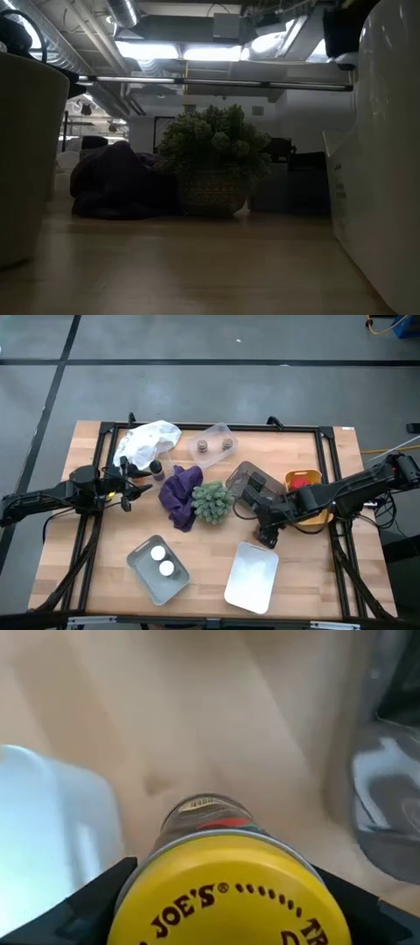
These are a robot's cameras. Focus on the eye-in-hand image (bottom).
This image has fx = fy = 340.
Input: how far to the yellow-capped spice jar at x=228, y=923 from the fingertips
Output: 1.6 inches
